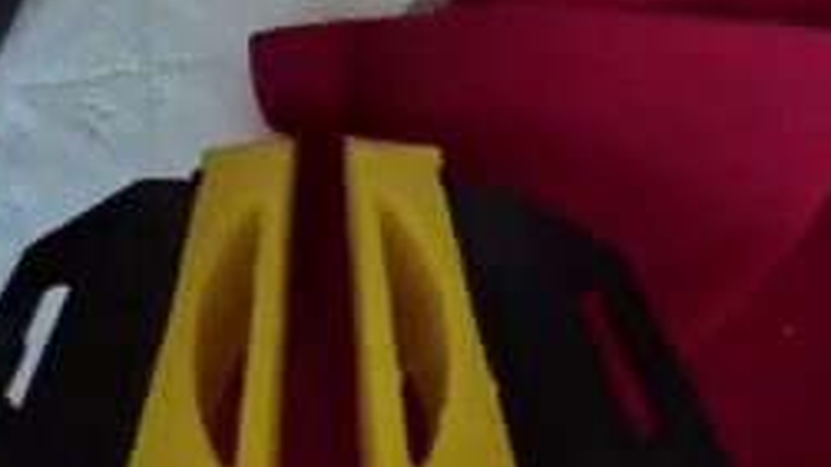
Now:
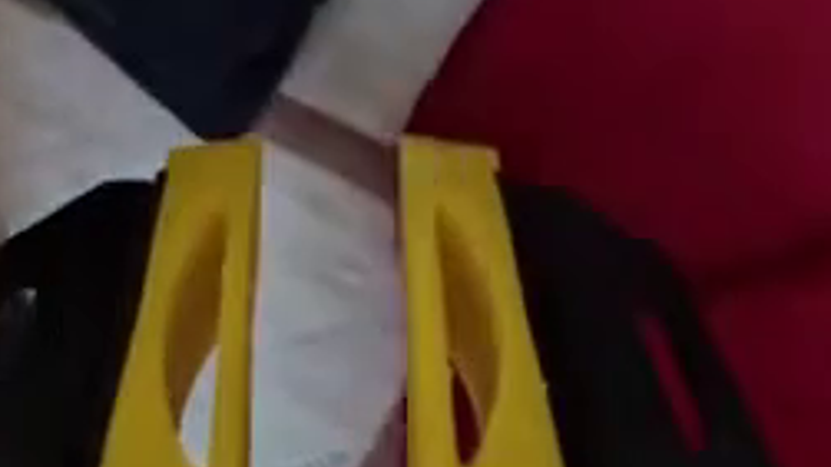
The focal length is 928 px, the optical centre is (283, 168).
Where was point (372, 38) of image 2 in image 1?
out of view
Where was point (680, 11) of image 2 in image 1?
out of view
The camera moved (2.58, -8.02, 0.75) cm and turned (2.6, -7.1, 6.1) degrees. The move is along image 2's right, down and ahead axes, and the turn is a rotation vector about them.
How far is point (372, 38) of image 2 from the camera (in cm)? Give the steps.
Match in image 1: out of view, so can't triangulate
Depth ~ 22.0 cm
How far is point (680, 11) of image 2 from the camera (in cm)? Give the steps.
Match in image 1: out of view, so can't triangulate
Depth ~ 19.8 cm
